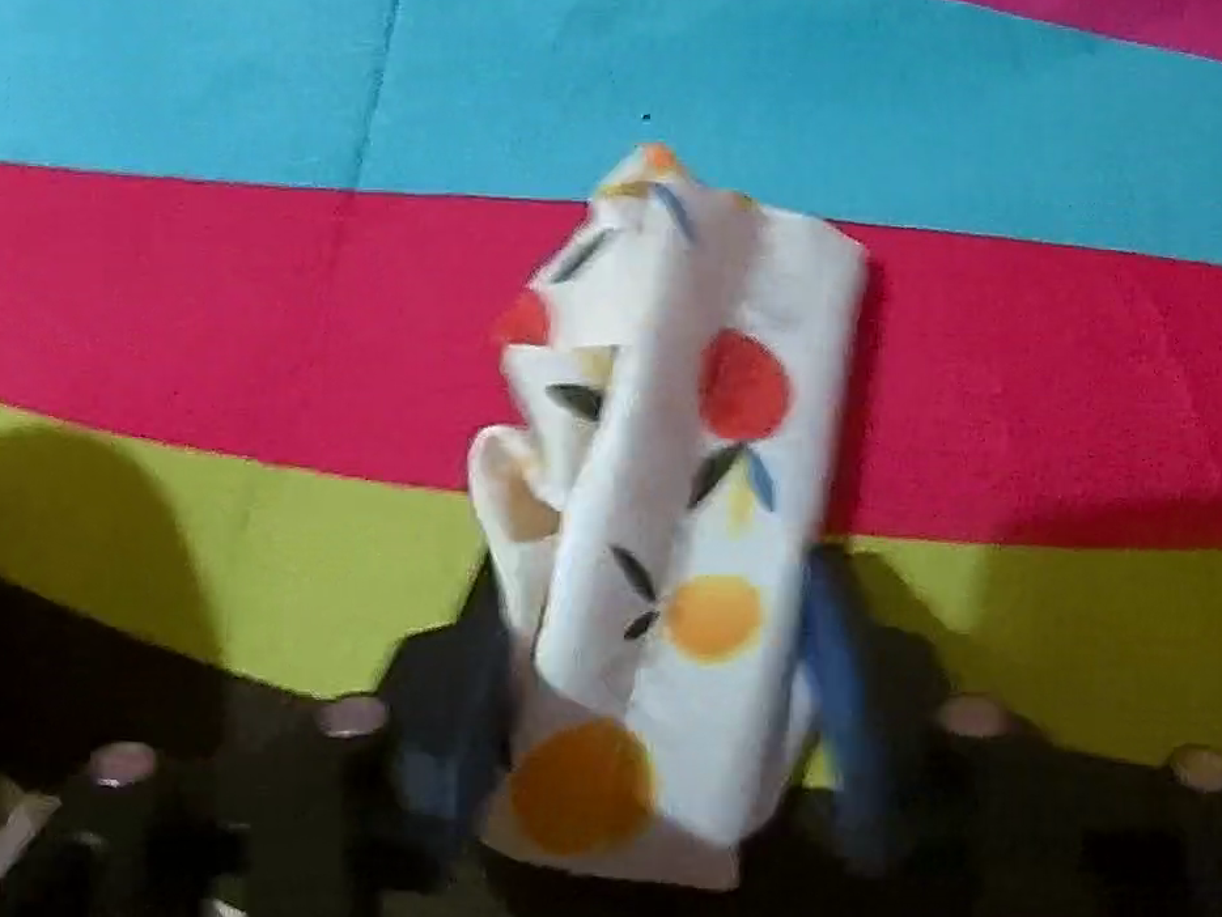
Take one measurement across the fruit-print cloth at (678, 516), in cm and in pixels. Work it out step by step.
True span ≈ 5.0 cm
Edge pixels: (472, 491), (815, 533)
Apparent span = sqrt((815 - 472)^2 + (533 - 491)^2) = 346 px
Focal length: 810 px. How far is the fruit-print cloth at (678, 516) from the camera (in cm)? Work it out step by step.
Depth = focal length * true span / apparent span = 810 * 5.0 / 346 = 11.7 cm
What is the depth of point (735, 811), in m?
0.096
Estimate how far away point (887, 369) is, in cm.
14.3
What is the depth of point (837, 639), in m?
0.096
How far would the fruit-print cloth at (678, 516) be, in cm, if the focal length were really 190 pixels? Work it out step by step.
Depth = focal length * true span / apparent span = 190 * 5.0 / 346 = 2.7 cm
